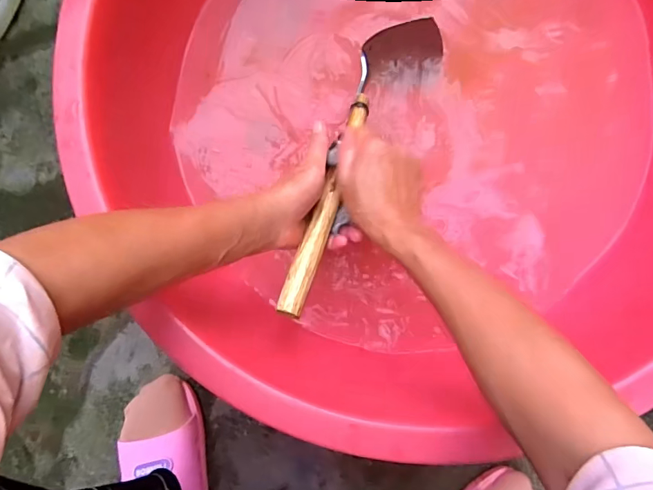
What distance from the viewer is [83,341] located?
53.4cm

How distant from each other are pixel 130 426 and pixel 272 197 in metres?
0.343

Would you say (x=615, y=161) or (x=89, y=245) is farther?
(x=615, y=161)

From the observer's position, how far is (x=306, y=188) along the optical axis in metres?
0.383

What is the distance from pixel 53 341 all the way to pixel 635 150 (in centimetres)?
59.6

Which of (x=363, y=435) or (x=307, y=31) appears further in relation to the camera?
(x=307, y=31)

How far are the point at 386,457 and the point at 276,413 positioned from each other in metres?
0.098

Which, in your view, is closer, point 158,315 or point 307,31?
point 158,315

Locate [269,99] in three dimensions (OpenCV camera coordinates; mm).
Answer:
(-70, -180, 512)

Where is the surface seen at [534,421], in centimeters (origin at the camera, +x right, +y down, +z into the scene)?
(12.3, 10.4, 24.4)

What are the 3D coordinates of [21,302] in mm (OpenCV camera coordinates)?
(-157, 30, 216)

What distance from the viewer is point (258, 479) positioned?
512mm

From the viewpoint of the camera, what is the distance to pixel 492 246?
484 mm

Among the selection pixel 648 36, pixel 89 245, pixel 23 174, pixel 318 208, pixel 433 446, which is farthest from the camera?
pixel 23 174

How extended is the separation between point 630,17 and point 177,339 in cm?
60.6

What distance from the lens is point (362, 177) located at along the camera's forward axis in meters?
0.382

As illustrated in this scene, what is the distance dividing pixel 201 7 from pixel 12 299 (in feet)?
1.409

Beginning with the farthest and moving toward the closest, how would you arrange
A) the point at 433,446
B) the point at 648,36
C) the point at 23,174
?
the point at 23,174 → the point at 648,36 → the point at 433,446

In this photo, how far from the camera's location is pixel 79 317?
0.832ft

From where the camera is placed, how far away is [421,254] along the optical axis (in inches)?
13.37

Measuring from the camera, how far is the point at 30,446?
1.723 feet

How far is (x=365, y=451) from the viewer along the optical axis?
0.344 meters

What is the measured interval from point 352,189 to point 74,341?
1.356ft
